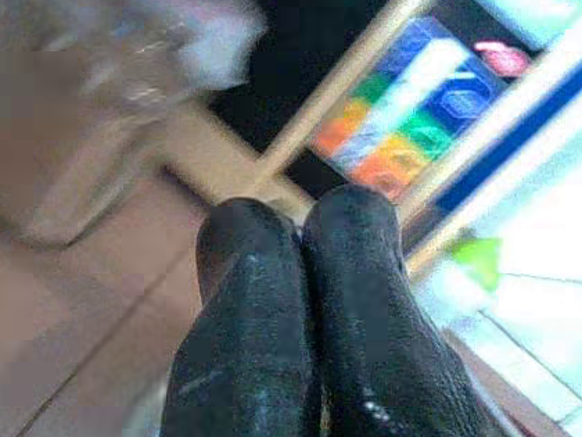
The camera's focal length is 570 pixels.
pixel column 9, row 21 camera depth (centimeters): 21.1
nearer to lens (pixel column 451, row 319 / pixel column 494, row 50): pixel column 494, row 50
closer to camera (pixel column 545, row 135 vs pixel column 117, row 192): pixel column 117, row 192
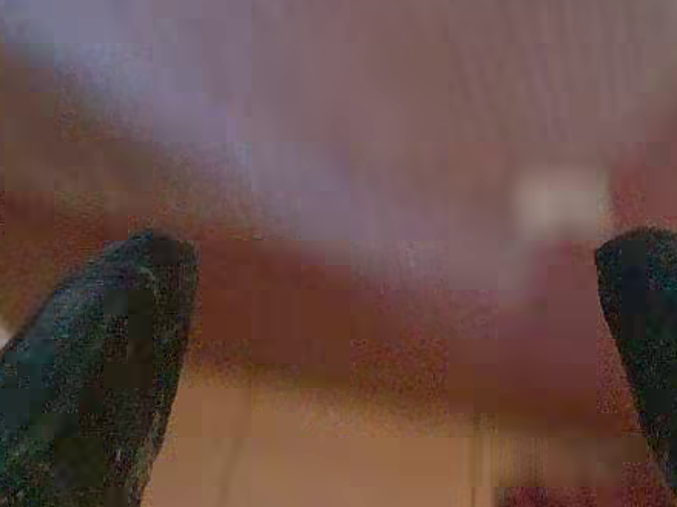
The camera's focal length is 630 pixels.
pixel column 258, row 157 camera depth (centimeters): 35.3
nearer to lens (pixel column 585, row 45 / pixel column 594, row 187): pixel column 585, row 45
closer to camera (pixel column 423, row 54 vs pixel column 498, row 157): pixel column 423, row 54
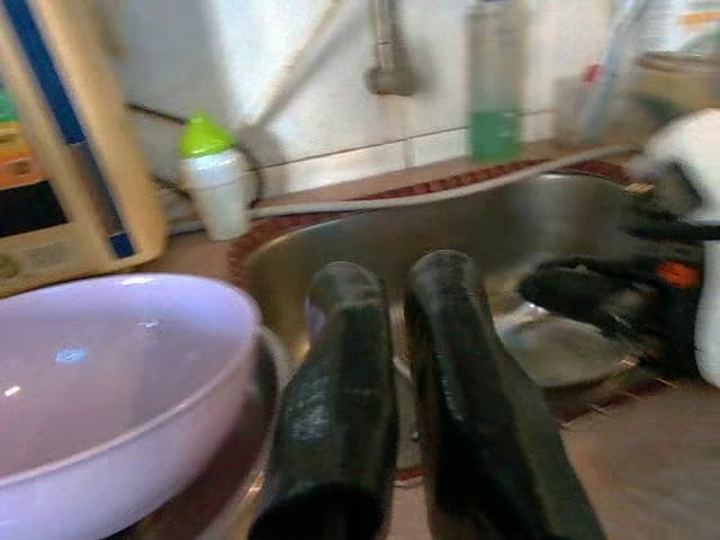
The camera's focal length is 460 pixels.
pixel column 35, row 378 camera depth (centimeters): 21.5
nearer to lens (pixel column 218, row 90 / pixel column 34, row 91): pixel column 34, row 91
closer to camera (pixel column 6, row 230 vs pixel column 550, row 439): pixel column 550, row 439
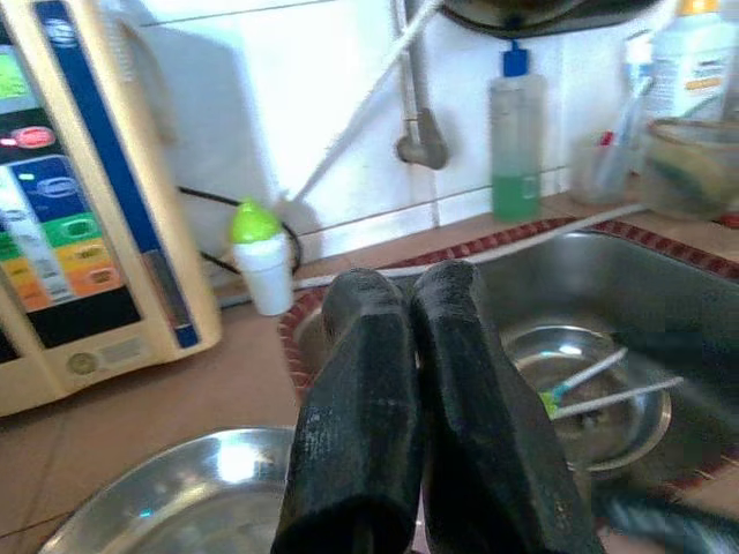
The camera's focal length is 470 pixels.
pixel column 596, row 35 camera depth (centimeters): 58.9
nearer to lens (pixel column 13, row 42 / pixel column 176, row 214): pixel column 13, row 42
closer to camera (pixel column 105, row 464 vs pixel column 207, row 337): pixel column 105, row 464
